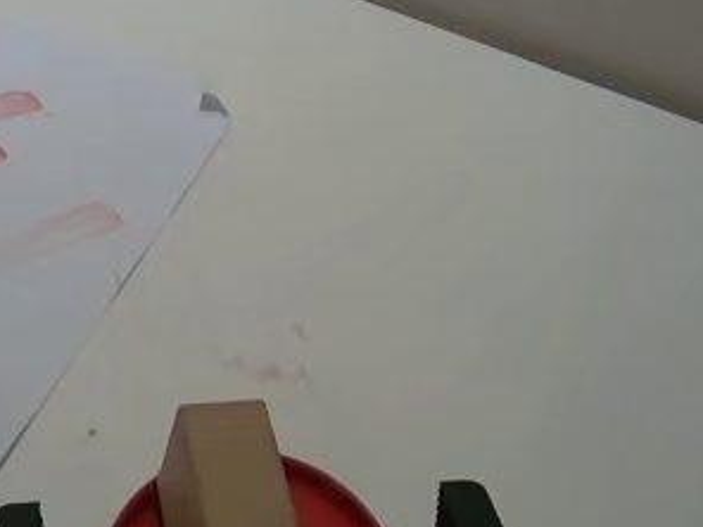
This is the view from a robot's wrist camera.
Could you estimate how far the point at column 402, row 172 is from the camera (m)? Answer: 0.307
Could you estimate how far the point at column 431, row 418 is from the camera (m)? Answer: 0.244
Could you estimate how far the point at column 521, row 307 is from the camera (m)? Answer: 0.278
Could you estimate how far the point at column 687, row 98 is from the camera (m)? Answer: 0.375
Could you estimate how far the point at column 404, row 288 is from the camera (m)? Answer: 0.273
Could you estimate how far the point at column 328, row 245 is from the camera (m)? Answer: 0.278
